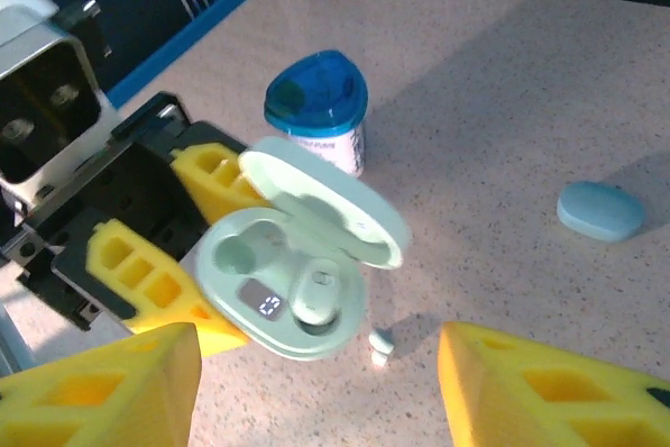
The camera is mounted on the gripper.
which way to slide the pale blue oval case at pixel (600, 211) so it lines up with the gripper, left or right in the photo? Left.
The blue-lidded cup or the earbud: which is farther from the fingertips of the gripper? The blue-lidded cup.
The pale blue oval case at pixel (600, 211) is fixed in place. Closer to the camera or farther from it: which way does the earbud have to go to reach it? Farther.
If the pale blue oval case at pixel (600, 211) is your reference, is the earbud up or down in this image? Down.
